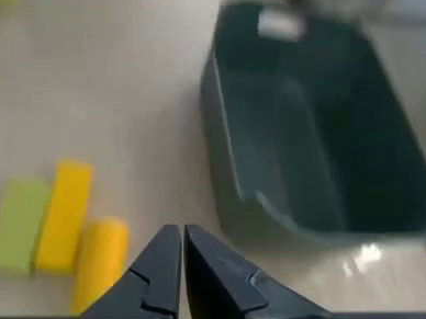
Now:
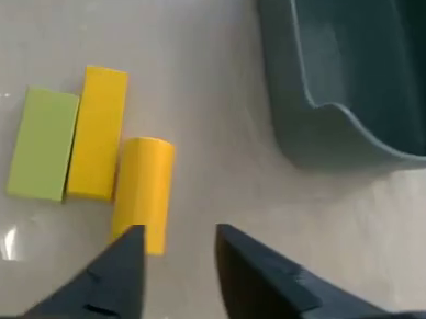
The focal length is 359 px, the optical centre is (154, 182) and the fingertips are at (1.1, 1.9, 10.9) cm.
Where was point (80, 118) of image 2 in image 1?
[50, 205]
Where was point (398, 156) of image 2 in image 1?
[305, 234]
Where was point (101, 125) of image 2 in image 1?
[69, 208]
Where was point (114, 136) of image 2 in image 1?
[79, 218]
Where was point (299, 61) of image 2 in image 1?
[232, 163]
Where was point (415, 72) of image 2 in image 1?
[334, 175]
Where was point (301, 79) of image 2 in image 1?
[232, 175]
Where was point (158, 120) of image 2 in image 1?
[118, 206]
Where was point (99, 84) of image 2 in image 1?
[69, 174]
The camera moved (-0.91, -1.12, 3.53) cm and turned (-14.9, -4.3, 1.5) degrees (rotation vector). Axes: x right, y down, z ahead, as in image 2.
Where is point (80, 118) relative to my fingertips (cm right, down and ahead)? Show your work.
Same point in image 1: (50, 205)
Lens distortion: small
Without the rotation = (50, 205) rotated by (14.9, 4.3, -1.5) degrees = (77, 114)
Disparity in y = 114 - 118 = -4 px, too small to triangulate
Depth: about 20.4 cm
Right of the camera = (x - centre x) * depth / focal length = (80 - 154) * 20.4 / 359 = -4.2 cm
Down from the camera = (y - centre y) * depth / focal length = (118 - 182) * 20.4 / 359 = -3.6 cm
From the fingertips = (right, down, depth) - fingertips = (-4.2, -3.6, 20.4) - (1.1, 1.9, 10.9) = (-5.3, -5.5, 9.5) cm
Between the fingers? no
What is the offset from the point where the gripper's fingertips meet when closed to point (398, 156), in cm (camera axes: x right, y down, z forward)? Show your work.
Same point in image 1: (305, 234)
Lens distortion: small
Without the rotation = (305, 234) rotated by (14.9, 4.3, -1.5) degrees = (338, 136)
Disparity in x = 338 - 398 = -60 px
Pixels from centre = 338 - 154 = 184 px
Depth = (focal length * move right - pixels from centre * move ahead) / disparity = (359 * (-0.91) - 184 * 3.53) / (-60) = (-326.69 - 649.52) / (-60) = -976.21 / (-60) = 16.3 cm
Right of the camera = (x - centre x) * depth / focal length = (398 - 154) * 16.3 / 359 = 11.1 cm
Down from the camera = (y - centre y) * depth / focal length = (156 - 182) * 16.3 / 359 = -1.2 cm
From the fingertips = (right, down, depth) - fingertips = (11.1, -1.2, 16.3) - (1.1, 1.9, 10.9) = (10.0, -3.1, 5.4) cm
Between the fingers? no
